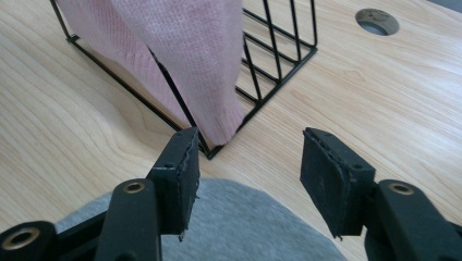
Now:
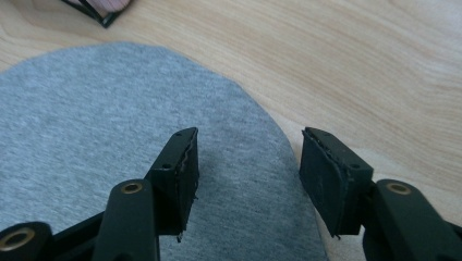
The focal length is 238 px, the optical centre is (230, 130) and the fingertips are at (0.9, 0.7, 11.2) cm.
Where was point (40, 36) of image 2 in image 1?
[149, 155]
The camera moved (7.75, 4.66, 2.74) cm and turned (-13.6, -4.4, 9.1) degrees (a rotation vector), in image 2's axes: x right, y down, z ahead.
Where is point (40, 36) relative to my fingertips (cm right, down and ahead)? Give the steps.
Same point in image 1: (149, 155)
Lens distortion: small
Corrected for the turn = (149, 155) rotated by (13.6, 4.4, -9.1) degrees = (169, 109)
Shift in x = 169 - 40 = 129 px
Pixels from centre = 169 - 230 = -61 px
Depth = (focal length * move right - pixels from centre * move ahead) / shift = (238 * 7.75 - (-61) * 2.74) / 129 = (1844.5 - (-167.14)) / 129 = 2011.64 / 129 = 15.6 cm
Right of the camera ~ -12.6 cm
Down from the camera ~ -6.3 cm
Offset = (right, down, depth) - fingertips = (-12.6, -6.3, 15.6) - (0.9, 0.7, 11.2) = (-13.5, -7.0, 4.4) cm
Between the fingers? no
